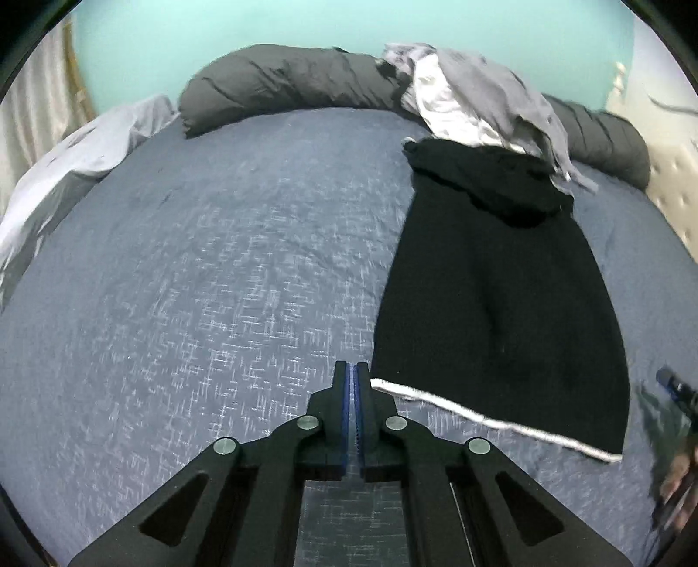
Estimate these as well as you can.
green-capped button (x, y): green-capped button not visible
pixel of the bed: (196,262)
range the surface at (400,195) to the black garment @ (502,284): 19.4 centimetres
